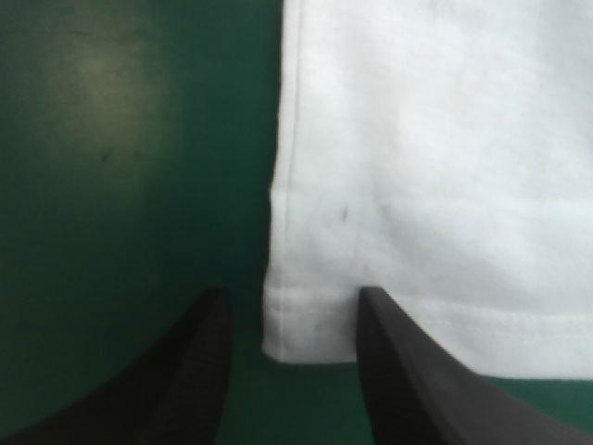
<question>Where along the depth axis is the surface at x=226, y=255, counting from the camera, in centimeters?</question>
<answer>12.5</answer>
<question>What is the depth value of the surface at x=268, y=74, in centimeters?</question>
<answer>10.7</answer>
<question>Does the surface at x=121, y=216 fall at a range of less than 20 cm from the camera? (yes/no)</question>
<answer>Yes</answer>
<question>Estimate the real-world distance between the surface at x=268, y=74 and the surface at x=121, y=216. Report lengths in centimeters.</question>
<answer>5.4</answer>
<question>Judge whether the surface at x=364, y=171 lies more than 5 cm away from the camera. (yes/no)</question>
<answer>Yes</answer>
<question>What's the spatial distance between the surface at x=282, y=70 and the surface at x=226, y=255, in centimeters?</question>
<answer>5.1</answer>
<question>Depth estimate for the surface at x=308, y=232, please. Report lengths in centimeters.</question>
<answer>11.7</answer>
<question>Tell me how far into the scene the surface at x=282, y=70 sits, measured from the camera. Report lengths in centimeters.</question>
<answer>10.6</answer>
